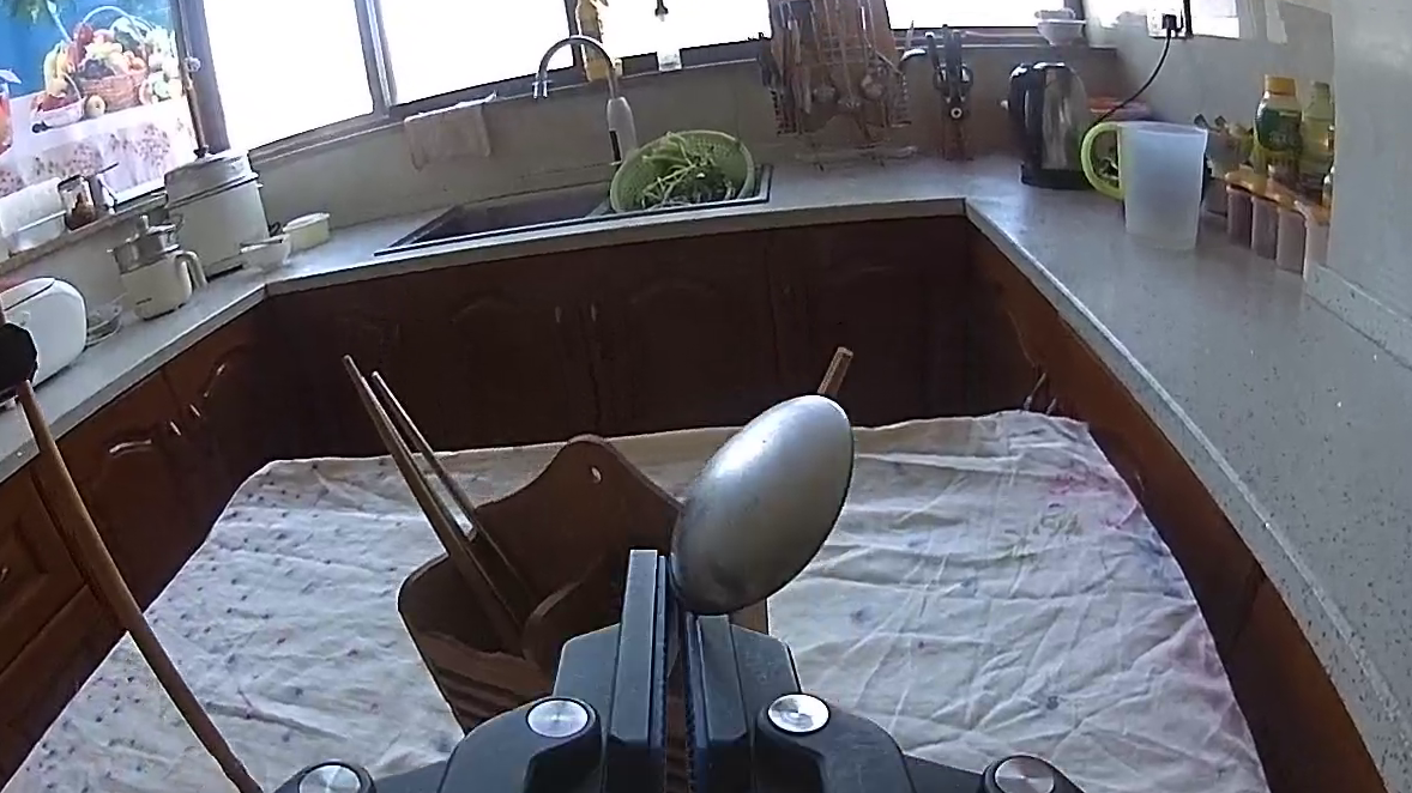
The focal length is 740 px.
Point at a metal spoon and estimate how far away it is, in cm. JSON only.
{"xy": [768, 506], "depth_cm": 9.8}
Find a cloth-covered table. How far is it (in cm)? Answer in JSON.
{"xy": [984, 637], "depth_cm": 39.2}
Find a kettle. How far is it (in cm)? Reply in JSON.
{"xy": [1050, 122], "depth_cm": 112.7}
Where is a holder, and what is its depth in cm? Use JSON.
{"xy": [529, 566], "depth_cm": 34.5}
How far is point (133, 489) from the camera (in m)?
1.059
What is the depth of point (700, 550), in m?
0.100
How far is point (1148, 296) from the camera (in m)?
0.666
